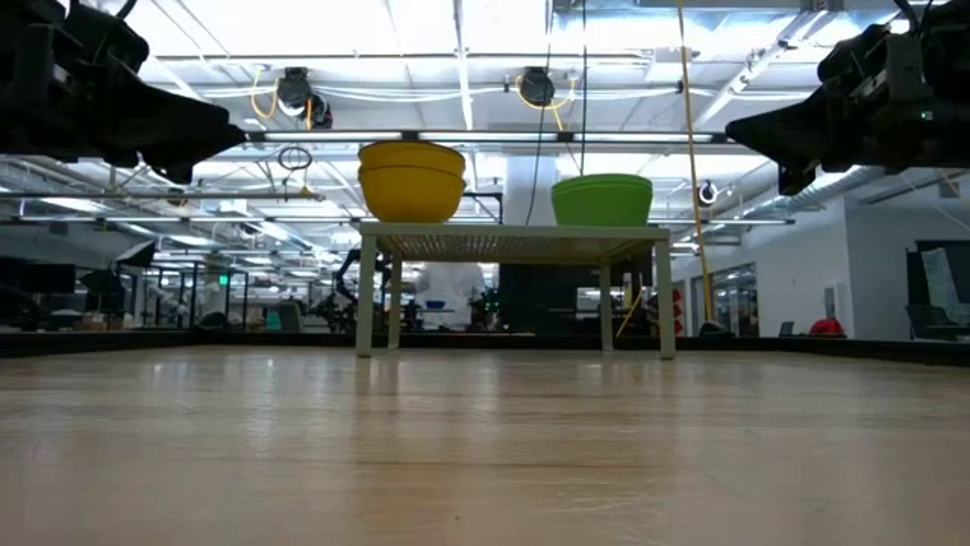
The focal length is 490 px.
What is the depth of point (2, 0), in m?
0.37
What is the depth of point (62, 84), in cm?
31.6
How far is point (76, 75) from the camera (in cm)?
33.5
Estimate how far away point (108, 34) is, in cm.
37.4
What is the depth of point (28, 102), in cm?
29.4
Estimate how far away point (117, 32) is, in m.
0.38
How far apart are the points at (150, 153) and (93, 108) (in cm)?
8.3
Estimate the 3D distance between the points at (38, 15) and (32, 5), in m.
0.007
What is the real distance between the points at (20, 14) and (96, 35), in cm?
7.0
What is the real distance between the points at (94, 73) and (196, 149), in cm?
8.6
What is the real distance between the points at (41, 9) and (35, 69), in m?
0.15
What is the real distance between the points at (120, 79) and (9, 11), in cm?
12.0
